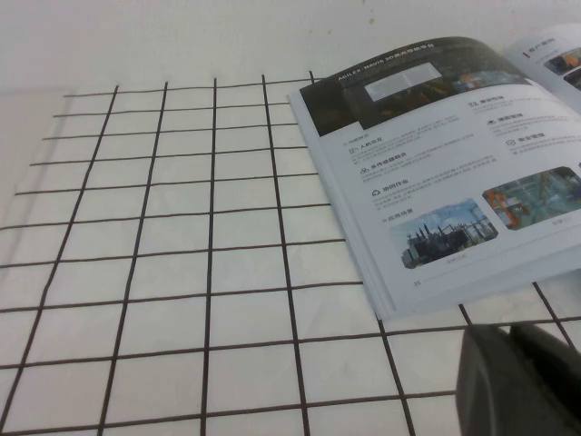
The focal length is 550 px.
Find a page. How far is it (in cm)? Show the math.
Location: (450, 154)
Endpoints: (345, 201), (575, 113)
Size in the image = sqrt((575 - 345)^2 + (201 - 113)^2) = 246 px
Real size: about 19.1 cm
Depth = focal length * real size / size in the image = 550 * 19.1 / 246 = 42.7 cm
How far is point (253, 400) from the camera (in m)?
0.29
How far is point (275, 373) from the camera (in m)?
0.30
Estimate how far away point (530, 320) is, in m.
0.32
